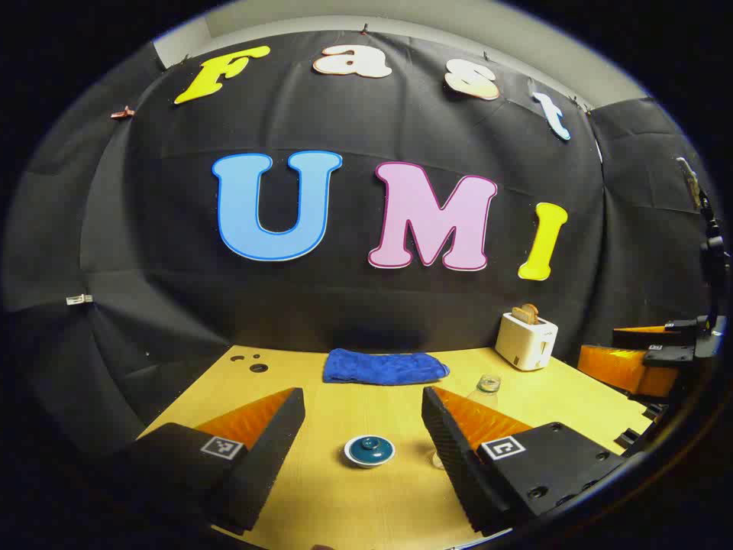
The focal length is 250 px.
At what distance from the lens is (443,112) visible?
54.3cm

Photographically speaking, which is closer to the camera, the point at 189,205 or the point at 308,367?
the point at 189,205

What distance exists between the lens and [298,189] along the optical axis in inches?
21.94

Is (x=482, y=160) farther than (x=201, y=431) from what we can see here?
Yes

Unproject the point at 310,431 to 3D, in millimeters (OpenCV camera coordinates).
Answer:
(-108, 351, 378)

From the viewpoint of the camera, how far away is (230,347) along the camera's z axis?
0.703 meters

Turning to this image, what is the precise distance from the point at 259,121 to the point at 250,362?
0.791 meters

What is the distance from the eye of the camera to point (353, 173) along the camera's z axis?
568 mm

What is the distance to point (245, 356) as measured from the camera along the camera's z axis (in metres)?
0.666

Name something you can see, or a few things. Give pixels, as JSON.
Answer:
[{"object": "table", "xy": [327, 504]}]

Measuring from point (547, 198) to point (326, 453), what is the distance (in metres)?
1.012

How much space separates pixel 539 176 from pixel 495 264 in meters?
0.400

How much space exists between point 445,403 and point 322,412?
1.447 feet

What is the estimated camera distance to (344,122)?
526 mm

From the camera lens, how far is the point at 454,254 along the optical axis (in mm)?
655

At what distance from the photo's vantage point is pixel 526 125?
0.555 metres

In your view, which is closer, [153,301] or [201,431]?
[201,431]

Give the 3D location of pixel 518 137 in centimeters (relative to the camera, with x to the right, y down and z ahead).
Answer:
(51.3, -52.1, 56.8)
